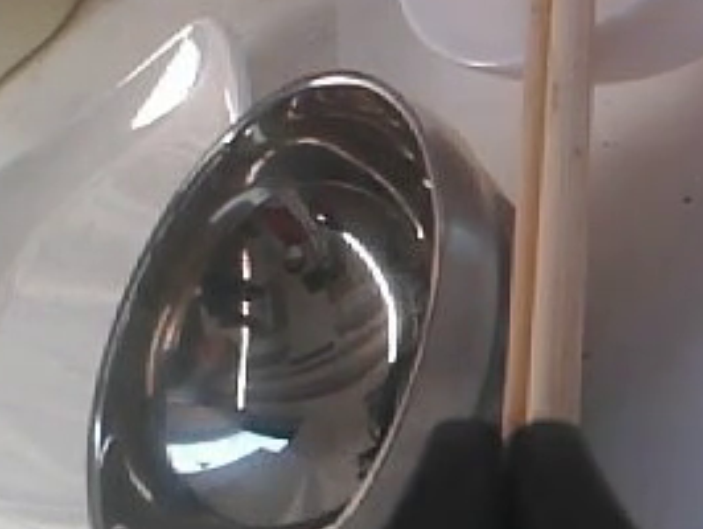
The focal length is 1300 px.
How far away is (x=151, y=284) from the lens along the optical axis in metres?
0.35

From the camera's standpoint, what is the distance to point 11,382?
0.50 m

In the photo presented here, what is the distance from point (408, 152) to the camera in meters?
0.29

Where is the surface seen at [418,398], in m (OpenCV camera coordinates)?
(0.013, 0.025, 0.249)

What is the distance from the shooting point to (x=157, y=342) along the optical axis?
349 millimetres

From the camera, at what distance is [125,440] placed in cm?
33.7

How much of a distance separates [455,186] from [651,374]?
0.06 m

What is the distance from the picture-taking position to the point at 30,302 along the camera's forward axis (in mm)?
514

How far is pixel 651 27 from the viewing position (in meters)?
0.26

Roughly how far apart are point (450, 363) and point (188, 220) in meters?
0.12

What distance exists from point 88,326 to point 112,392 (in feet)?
0.46

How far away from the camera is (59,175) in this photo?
525mm

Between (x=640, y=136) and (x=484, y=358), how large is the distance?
0.268ft

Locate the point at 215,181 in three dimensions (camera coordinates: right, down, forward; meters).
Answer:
(-0.036, -0.022, 0.346)

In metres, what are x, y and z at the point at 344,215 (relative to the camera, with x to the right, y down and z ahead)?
(-0.002, -0.012, 0.328)

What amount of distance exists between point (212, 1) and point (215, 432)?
0.25 metres

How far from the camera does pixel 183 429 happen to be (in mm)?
339
